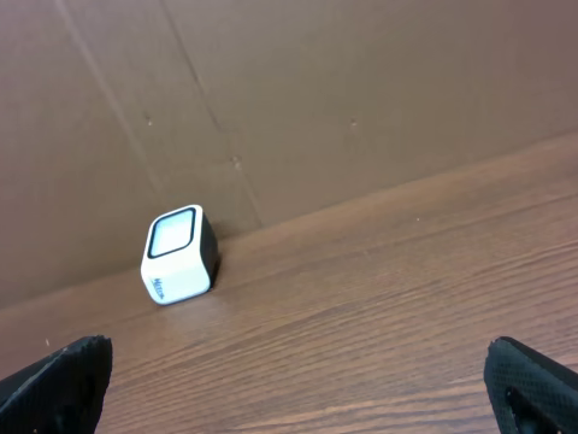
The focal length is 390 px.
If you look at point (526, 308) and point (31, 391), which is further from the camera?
point (526, 308)

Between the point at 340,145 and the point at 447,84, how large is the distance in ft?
0.576

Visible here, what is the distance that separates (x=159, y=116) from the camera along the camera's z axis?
61.1 cm

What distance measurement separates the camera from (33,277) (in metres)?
0.777

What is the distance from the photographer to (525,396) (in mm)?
78

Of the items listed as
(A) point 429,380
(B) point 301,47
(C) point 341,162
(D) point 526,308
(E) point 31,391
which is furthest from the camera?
(C) point 341,162

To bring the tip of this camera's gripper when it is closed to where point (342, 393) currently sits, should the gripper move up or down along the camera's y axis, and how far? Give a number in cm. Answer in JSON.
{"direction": "down", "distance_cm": 10.8}

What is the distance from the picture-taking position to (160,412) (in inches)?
14.54

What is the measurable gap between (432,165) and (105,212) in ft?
1.846

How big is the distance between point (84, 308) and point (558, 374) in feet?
2.310

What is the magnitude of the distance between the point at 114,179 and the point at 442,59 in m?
0.547

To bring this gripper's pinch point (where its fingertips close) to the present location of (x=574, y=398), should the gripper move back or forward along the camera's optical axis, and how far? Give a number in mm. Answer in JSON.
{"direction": "back", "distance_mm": 31}

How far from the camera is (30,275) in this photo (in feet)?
2.541

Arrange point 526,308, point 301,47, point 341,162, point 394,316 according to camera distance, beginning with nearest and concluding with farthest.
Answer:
point 526,308 < point 394,316 < point 301,47 < point 341,162

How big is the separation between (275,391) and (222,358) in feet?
0.286

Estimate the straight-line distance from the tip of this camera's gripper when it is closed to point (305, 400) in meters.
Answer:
0.255

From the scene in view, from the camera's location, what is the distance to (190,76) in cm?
58.0

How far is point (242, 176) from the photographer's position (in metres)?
0.643

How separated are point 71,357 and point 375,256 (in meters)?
0.417

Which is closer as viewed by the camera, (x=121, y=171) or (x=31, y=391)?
(x=31, y=391)

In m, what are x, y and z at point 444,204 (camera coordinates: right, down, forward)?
(0.209, -0.017, 0.517)

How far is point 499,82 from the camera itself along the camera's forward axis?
547 mm

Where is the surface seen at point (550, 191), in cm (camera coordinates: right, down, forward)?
(31.2, -3.1, 45.6)

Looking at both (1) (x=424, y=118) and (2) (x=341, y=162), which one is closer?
(1) (x=424, y=118)

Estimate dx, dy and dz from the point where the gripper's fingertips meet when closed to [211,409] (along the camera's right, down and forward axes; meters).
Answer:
(-0.071, 0.138, 0.256)

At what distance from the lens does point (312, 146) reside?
61.1 cm

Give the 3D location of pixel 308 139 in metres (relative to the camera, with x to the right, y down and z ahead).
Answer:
(0.031, -0.121, 0.607)
